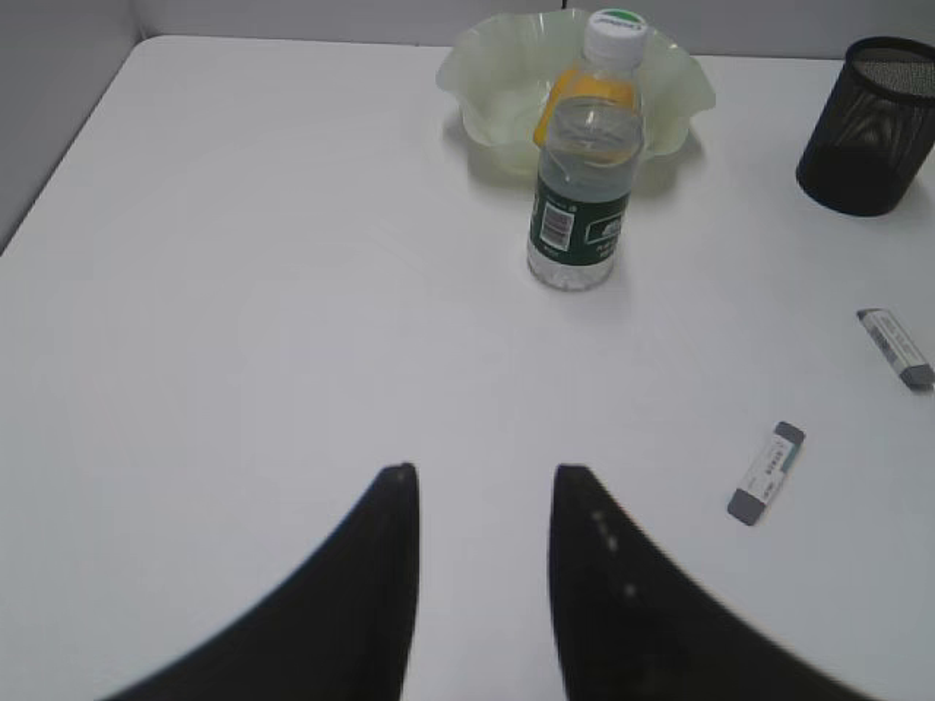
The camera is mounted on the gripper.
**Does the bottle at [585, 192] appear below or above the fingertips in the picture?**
above

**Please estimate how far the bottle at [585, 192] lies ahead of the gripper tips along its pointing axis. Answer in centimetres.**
about 31 centimeters

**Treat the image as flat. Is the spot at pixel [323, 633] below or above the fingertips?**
below

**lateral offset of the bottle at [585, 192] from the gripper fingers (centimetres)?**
6 centimeters to the right

